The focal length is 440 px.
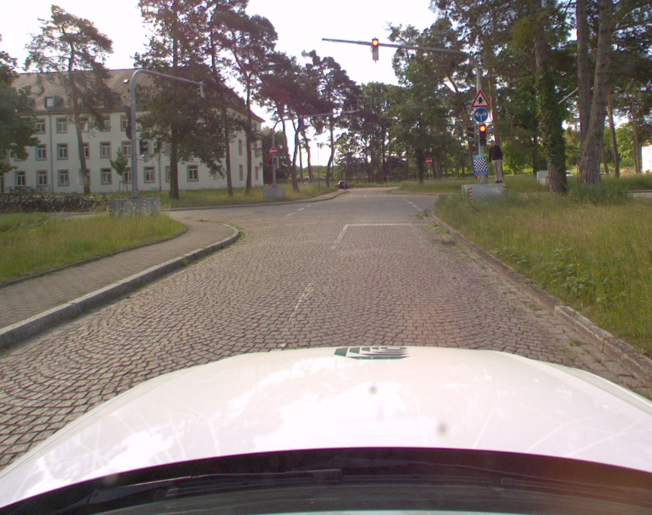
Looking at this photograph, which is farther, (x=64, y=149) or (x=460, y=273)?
(x=64, y=149)

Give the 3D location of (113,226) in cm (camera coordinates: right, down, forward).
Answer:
(-596, -95, 1320)

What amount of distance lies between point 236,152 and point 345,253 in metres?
55.4

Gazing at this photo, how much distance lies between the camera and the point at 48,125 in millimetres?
60713

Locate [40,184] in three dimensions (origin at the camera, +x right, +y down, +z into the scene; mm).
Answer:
(-37976, -10017, 62398)

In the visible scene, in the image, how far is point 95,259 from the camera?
941 cm

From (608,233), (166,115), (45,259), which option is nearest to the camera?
(608,233)

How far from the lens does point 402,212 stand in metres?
18.8

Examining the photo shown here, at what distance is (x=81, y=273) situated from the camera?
26.9 ft

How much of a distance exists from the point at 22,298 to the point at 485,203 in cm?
1182

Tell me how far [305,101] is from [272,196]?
9882 mm

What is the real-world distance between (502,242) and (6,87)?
3556 centimetres

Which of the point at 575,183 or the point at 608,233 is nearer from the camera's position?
the point at 608,233

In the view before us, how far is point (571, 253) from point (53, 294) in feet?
23.6

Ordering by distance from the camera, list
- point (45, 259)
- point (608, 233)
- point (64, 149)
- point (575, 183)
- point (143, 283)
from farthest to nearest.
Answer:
point (64, 149), point (575, 183), point (45, 259), point (143, 283), point (608, 233)

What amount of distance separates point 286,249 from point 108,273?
3.52 meters

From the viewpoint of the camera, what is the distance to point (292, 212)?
2244 centimetres

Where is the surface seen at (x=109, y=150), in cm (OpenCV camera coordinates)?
(-2856, -1428, 6043)

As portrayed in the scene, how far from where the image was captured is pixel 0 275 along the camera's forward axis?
25.0 ft

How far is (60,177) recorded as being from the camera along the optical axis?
61.9 metres

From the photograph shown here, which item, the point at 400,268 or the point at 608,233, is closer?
the point at 608,233

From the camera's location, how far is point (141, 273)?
812 cm

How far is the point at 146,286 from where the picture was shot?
25.7 feet
